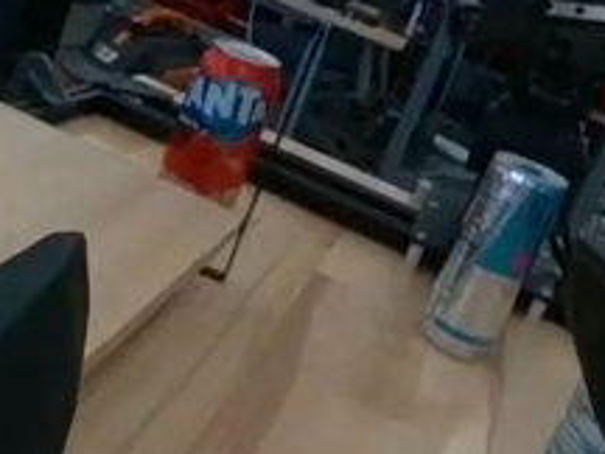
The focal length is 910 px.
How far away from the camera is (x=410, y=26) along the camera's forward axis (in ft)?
9.884

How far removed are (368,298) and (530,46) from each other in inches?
8.39

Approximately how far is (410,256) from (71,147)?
312 millimetres

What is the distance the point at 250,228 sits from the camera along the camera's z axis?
2.287 ft

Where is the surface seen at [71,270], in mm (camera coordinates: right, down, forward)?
(-24, 4, 95)

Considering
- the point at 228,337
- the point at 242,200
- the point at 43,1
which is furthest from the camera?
the point at 43,1

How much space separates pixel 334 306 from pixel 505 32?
21.3 centimetres

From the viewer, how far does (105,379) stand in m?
0.445

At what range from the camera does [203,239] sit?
52.8 cm

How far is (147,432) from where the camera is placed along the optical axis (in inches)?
16.55

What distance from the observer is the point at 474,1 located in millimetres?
586

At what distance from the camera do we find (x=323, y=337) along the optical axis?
0.579 m

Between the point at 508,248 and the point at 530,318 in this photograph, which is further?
the point at 530,318

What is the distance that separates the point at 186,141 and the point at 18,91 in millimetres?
166

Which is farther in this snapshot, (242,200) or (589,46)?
(242,200)

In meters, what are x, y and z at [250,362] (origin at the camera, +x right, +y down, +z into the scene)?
(-0.029, 0.074, 0.515)

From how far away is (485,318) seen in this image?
61.9 cm

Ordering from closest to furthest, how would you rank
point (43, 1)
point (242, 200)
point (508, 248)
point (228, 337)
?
point (228, 337) < point (508, 248) < point (242, 200) < point (43, 1)

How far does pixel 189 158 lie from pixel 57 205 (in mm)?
205

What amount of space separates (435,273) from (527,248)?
0.164 metres

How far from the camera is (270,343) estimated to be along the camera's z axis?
21.45 inches

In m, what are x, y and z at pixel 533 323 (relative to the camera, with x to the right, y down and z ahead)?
(0.184, 0.075, 0.745)
